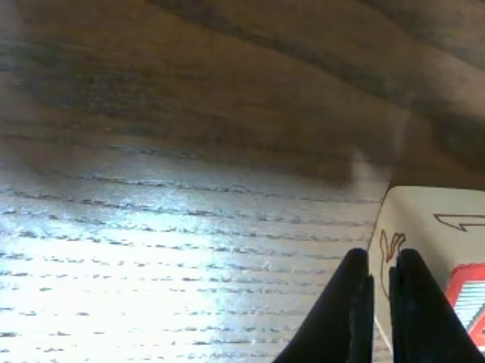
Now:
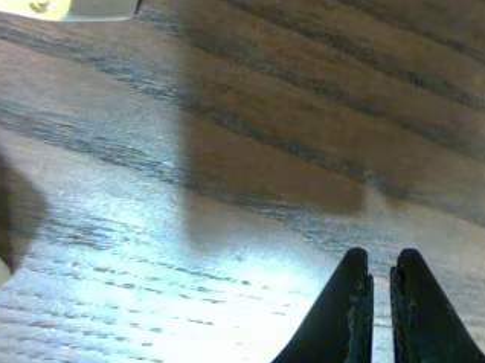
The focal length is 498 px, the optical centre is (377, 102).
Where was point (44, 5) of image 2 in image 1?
out of view
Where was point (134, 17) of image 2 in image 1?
out of view
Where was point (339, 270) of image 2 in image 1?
on the gripper
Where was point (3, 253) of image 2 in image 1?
out of view
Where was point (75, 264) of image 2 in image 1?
out of view
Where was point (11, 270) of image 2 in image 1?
out of view
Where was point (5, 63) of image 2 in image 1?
out of view
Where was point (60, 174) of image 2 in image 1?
out of view
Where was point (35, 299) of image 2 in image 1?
out of view
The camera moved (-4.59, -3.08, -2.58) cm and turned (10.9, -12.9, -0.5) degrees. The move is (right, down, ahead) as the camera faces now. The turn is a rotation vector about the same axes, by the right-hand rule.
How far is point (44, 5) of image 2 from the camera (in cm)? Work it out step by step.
In image 1: out of view, so can't triangulate
Estimated depth ≈ 6.5 cm
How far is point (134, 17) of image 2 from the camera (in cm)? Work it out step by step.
In image 1: out of view, so can't triangulate
Estimated depth ≈ 9.5 cm
